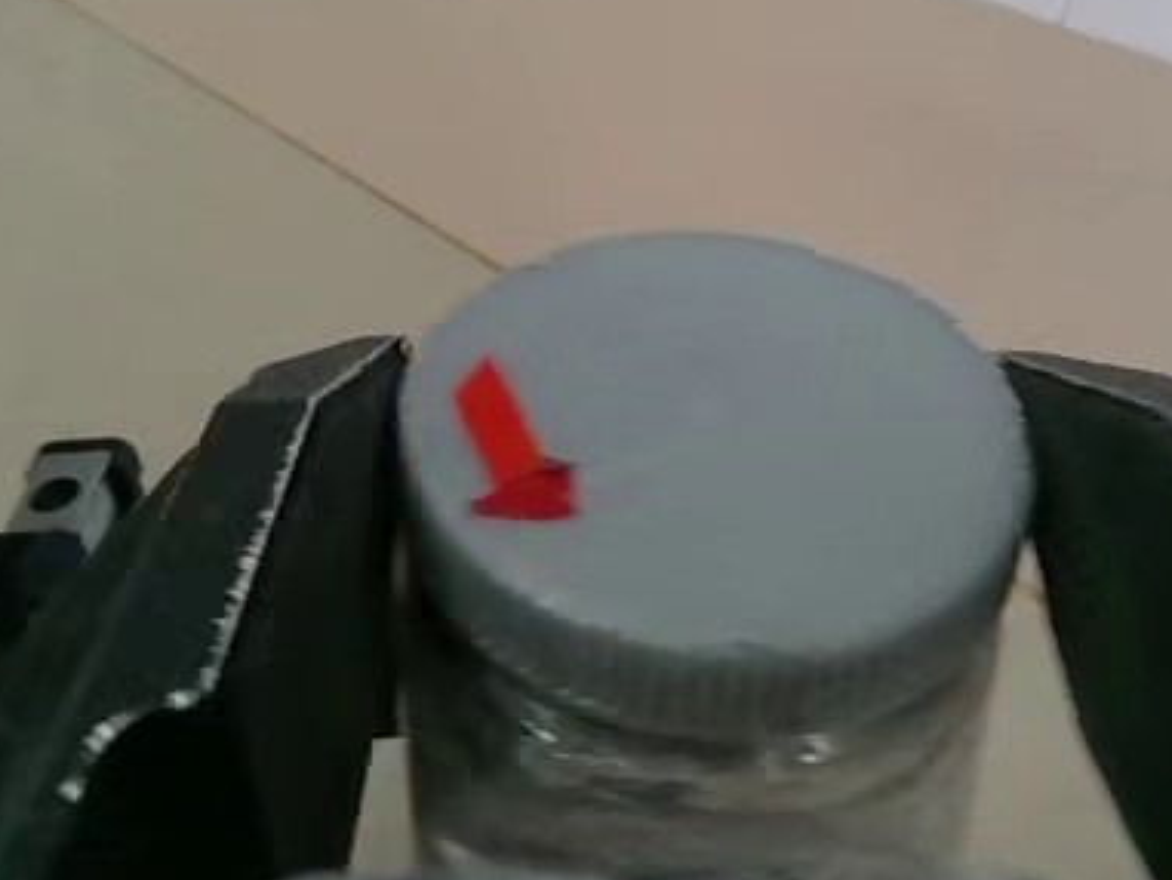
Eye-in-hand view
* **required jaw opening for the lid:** 4 centimeters
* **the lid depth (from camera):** 8 centimeters
